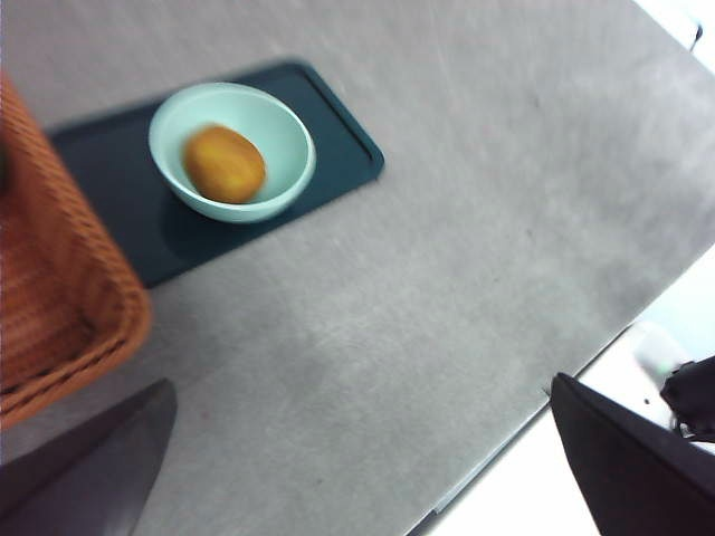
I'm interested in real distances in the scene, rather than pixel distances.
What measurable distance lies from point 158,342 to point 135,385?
0.109 ft

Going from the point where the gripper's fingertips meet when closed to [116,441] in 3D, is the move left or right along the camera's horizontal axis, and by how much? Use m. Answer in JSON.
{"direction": "left", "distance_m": 0.048}

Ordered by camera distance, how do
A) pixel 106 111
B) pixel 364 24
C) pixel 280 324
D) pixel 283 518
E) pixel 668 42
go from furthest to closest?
pixel 668 42
pixel 364 24
pixel 106 111
pixel 280 324
pixel 283 518

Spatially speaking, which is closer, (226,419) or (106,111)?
(226,419)

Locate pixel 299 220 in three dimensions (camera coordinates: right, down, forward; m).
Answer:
(-0.059, -0.043, 0.451)

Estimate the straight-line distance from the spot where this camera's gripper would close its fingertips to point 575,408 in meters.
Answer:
0.046

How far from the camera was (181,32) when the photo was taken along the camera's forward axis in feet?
1.678

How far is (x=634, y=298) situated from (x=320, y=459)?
0.358 metres

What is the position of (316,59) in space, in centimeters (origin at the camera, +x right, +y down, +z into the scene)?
(-5.3, -22.5, 54.8)

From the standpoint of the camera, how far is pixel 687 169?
644 mm

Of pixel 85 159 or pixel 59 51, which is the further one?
pixel 59 51

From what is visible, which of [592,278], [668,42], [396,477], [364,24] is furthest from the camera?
[668,42]

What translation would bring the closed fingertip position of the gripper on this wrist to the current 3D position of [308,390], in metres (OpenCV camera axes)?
(-0.044, 0.062, 0.260)

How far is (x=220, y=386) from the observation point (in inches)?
14.43

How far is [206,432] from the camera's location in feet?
1.150

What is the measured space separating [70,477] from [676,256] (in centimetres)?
62.2

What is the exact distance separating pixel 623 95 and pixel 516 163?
24.2 cm

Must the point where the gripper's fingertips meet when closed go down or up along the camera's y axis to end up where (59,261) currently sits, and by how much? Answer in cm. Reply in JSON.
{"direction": "up", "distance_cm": 3.4}

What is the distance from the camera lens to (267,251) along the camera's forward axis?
16.82 inches

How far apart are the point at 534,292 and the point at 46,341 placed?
0.402 metres

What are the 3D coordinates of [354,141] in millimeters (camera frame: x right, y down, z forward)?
(-11, -127, 506)

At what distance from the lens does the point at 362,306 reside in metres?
0.427

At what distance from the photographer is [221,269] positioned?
409mm

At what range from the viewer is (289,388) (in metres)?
0.379

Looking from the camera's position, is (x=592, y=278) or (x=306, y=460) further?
(x=592, y=278)

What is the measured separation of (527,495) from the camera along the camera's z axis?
395 mm

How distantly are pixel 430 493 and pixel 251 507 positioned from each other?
12.9cm
